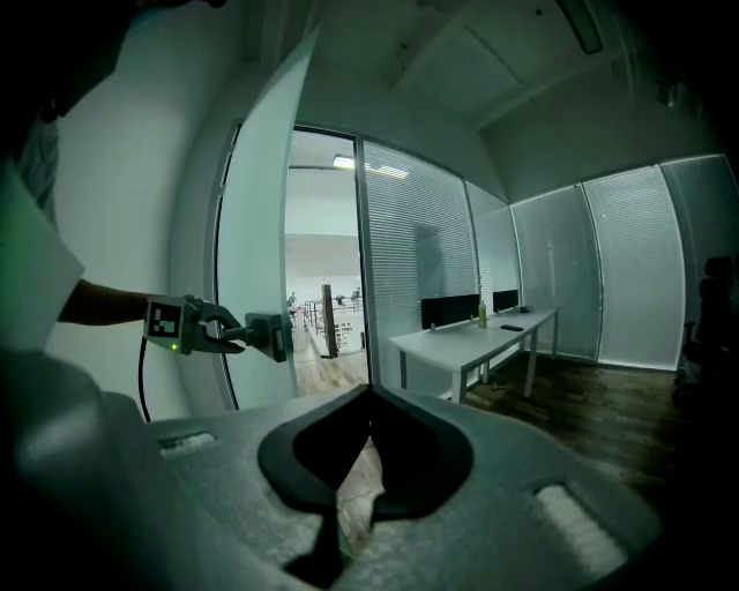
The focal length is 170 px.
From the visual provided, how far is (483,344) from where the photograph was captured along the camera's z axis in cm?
86.2

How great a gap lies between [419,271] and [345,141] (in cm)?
120.7

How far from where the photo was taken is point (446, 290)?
1451 mm

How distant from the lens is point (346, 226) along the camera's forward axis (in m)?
3.029

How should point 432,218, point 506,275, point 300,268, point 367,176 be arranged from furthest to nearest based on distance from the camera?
point 300,268, point 506,275, point 432,218, point 367,176

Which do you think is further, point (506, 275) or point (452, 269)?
point (506, 275)

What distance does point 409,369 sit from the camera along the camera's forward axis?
1271 mm

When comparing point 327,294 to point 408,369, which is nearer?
point 408,369

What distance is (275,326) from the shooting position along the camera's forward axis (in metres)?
0.251

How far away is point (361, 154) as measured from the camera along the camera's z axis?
1122mm

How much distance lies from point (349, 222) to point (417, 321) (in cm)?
244.1

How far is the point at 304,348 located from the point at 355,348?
1085 millimetres

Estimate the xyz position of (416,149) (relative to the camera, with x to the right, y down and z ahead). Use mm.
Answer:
(422, -1361, 1314)

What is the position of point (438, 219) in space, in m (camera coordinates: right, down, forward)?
(0.602, -0.677, 1.430)

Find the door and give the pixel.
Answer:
(260, 231)

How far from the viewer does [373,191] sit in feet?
3.847

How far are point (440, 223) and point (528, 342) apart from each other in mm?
2486

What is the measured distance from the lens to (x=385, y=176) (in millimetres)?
1215
